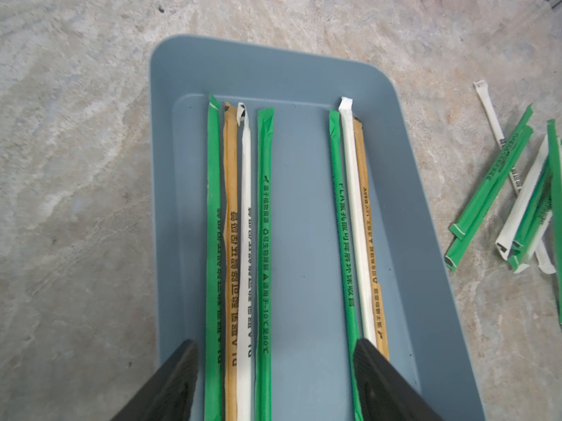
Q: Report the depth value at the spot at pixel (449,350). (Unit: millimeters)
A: 162
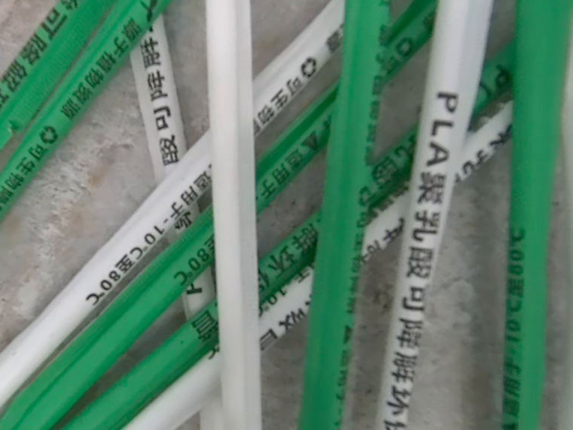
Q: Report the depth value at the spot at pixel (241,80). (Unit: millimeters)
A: 107
